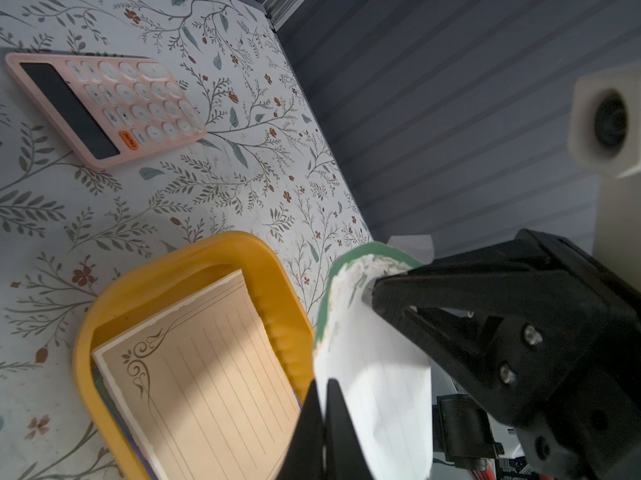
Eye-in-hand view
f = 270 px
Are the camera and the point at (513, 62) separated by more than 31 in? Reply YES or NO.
NO

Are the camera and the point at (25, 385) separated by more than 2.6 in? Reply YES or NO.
YES

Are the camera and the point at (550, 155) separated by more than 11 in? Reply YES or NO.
YES

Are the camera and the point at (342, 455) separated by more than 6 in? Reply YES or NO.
NO

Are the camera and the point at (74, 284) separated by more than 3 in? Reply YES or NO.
YES

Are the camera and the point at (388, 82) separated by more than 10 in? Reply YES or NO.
YES

